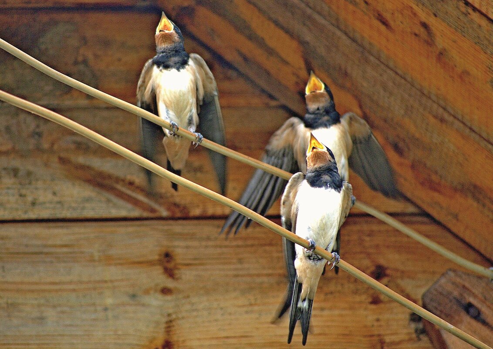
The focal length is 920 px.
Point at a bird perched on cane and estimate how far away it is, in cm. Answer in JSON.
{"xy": [312, 224], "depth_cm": 67.2}
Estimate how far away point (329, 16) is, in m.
0.681
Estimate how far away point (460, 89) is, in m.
0.644
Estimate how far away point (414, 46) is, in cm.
64.5
